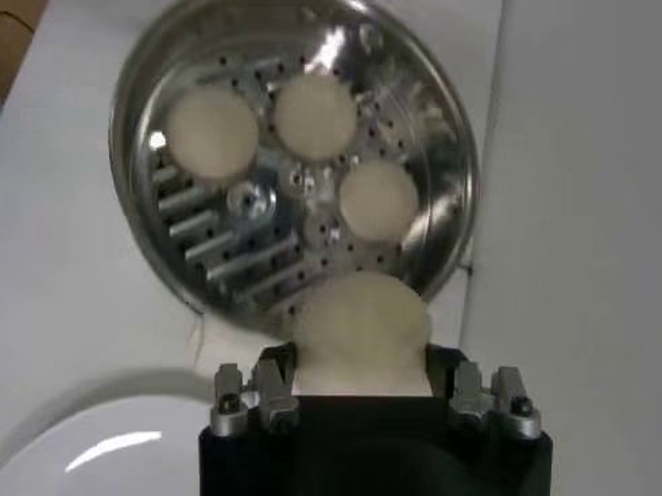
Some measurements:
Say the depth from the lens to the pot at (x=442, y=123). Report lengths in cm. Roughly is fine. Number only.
40
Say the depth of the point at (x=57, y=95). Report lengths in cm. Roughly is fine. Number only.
50
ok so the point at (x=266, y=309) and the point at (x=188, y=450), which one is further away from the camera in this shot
point at (x=188, y=450)
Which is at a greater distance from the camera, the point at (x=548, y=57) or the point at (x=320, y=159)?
point at (x=548, y=57)
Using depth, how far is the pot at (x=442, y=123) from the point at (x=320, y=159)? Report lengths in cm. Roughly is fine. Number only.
12
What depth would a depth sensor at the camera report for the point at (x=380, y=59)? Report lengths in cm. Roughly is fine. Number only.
43
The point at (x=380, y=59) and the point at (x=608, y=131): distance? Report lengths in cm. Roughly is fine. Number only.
26
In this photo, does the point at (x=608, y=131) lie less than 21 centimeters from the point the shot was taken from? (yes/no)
no
